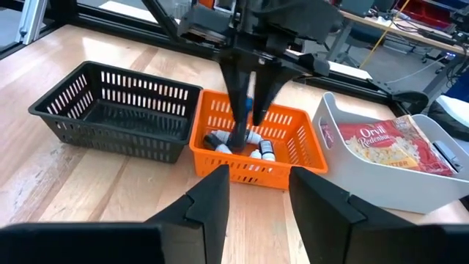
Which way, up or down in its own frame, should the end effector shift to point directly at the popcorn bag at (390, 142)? down
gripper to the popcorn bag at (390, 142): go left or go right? right
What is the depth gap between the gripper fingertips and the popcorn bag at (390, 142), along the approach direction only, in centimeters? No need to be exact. 20 centimeters
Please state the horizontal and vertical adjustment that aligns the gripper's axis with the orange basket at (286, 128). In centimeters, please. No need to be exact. right: 6 centimeters, then down: 6 centimeters
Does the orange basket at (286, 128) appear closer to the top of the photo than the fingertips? yes
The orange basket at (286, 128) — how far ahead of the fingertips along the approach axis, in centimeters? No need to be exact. 23 centimeters
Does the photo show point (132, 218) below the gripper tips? yes
